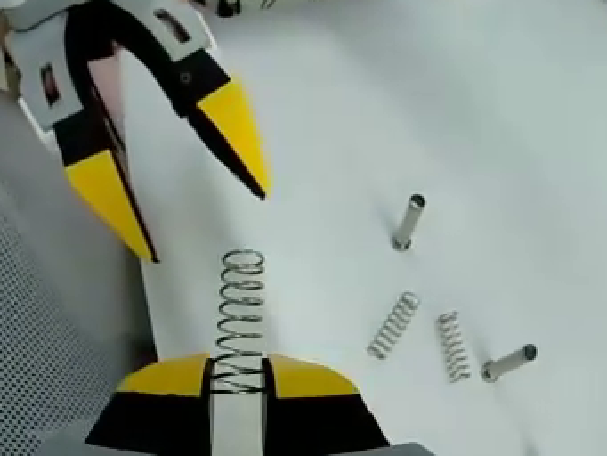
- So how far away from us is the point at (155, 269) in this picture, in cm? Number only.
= 28.8
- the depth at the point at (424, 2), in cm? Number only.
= 54.2
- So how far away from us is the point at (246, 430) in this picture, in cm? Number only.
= 22.6
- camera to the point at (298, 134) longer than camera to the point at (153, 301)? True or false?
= True.
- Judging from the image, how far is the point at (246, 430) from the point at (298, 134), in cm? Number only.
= 27.1
